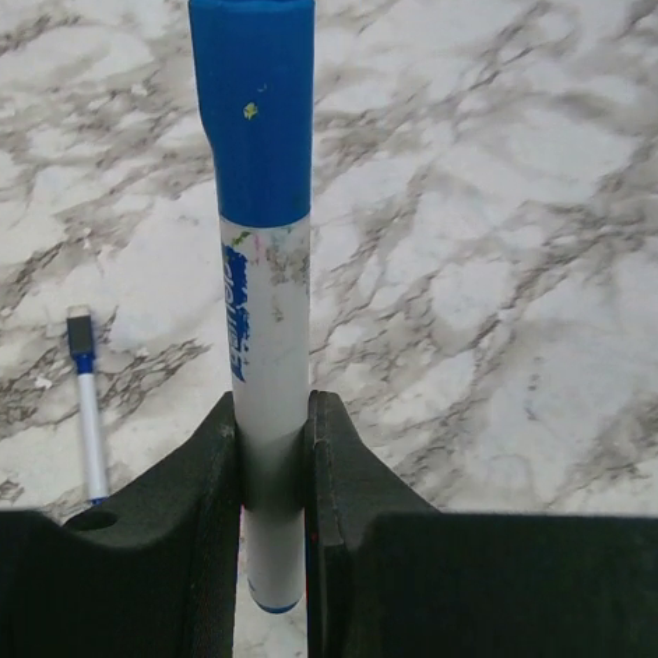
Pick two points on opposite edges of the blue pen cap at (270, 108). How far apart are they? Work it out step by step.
Physical span ≈ 1.5 cm
Edge pixels: (200, 108), (312, 108)
Span in the image = 312 − 200 = 112 px
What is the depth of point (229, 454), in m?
0.106
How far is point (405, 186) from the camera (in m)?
0.411
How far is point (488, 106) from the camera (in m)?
0.447
